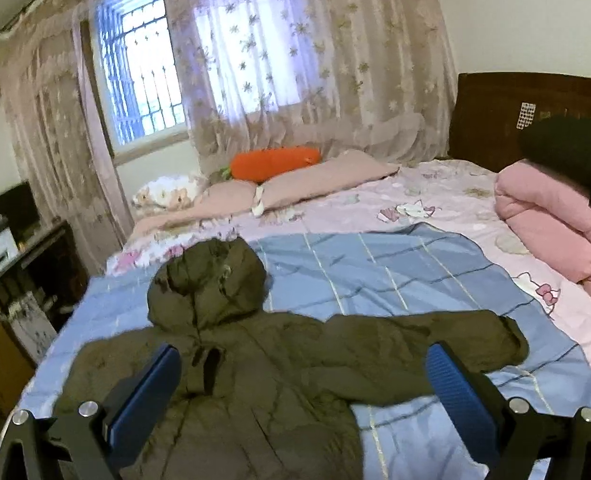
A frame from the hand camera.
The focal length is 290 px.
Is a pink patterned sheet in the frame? Yep
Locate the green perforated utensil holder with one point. No green perforated utensil holder visible
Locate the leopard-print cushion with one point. No leopard-print cushion in view
